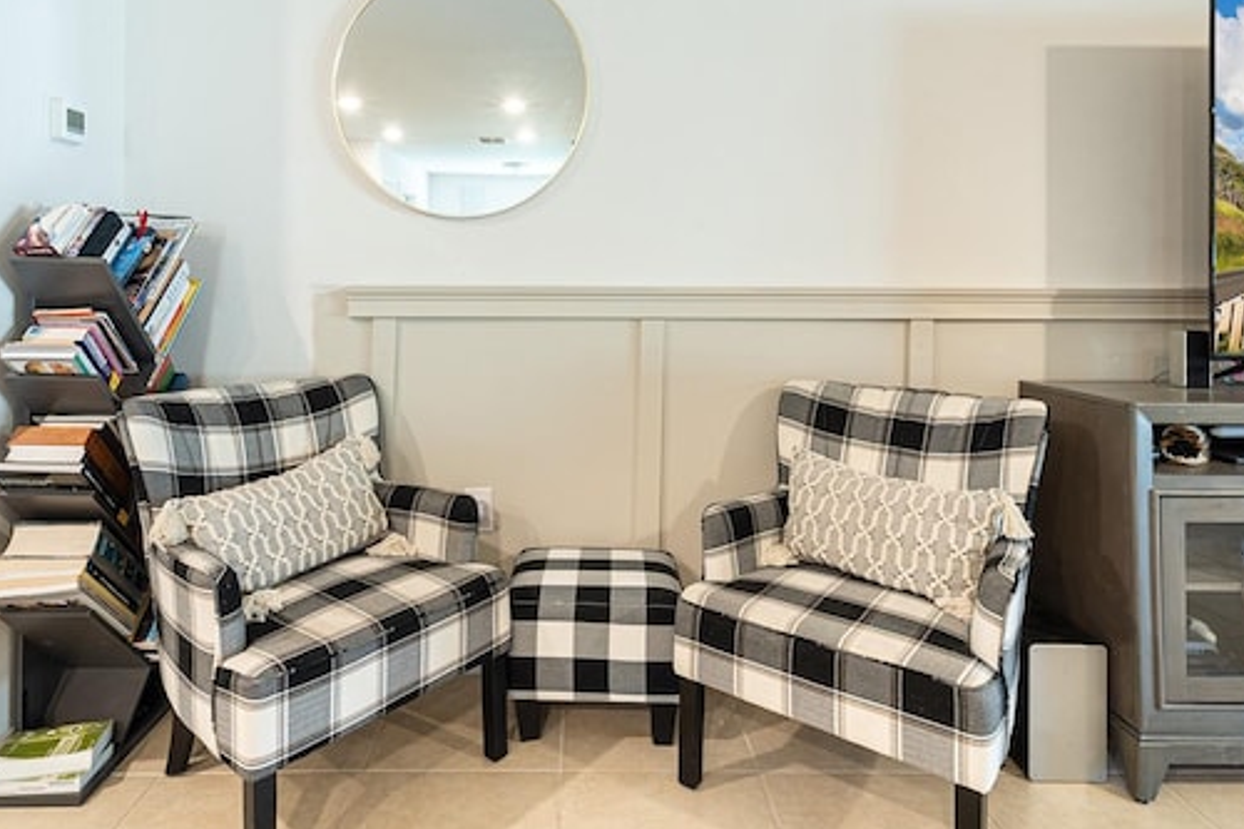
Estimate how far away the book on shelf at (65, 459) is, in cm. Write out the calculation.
Edge pixels: (0, 464), (135, 478)
Actual span ≈ 31.3 cm
Span in the image = √((135 − 0)² + (478 − 464)²) = 136 px
Focal length ≈ 790 px
Depth = focal length × actual span / span in the image = 790 × 31.3 / 136 = 181.8 cm
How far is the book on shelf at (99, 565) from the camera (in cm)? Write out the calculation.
Edge pixels: (14, 525), (148, 580)
Actual span ≈ 33.3 cm
Span in the image = √((148 − 14)² + (580 − 525)²) = 145 px
Depth = focal length × actual span / span in the image = 790 × 33.3 / 145 = 181.4 cm
